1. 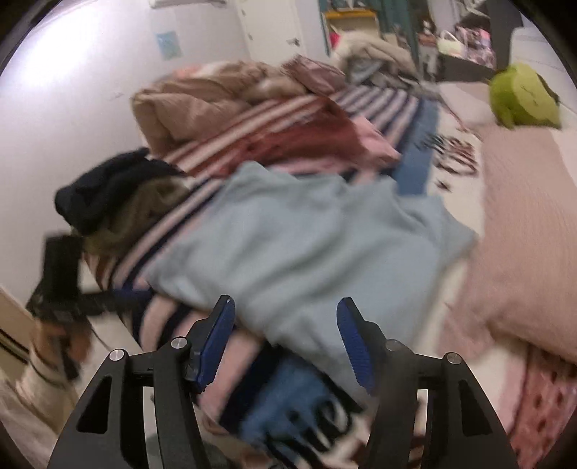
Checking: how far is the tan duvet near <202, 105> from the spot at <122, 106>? Around 179.7 cm.
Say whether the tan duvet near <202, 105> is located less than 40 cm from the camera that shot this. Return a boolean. False
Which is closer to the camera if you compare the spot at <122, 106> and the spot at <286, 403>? The spot at <286, 403>.
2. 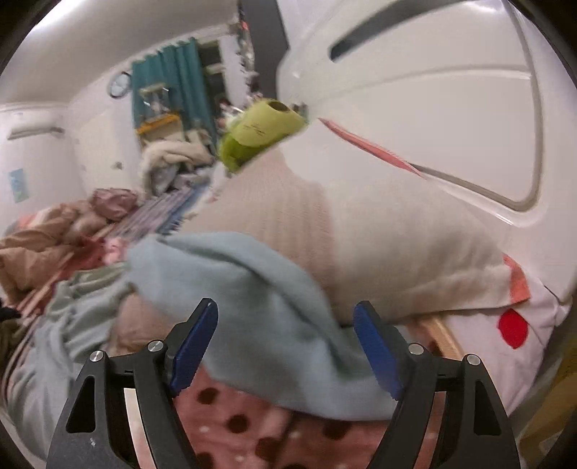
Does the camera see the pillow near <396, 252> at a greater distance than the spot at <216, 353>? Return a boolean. True
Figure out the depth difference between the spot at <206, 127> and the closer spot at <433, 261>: Around 231.2 cm.
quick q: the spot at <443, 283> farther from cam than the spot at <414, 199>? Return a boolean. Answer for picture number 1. False
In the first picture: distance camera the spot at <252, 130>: Around 64.0 cm.
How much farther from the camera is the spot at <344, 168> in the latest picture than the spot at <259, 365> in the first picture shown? 17.6 cm.
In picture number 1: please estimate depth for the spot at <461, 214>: Around 25.7 cm.
